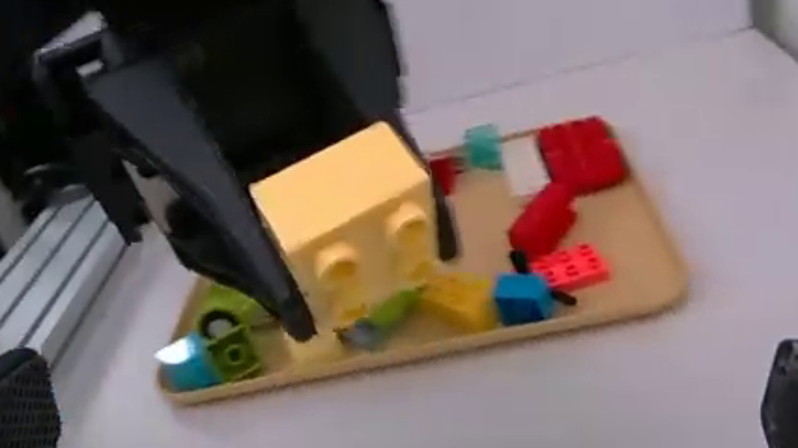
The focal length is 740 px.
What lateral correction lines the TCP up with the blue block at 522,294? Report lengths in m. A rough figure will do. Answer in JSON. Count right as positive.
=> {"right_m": 0.07}
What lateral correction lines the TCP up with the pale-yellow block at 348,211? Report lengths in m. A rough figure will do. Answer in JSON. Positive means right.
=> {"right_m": -0.01}
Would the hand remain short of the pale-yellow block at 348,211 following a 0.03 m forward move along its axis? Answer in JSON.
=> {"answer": true}
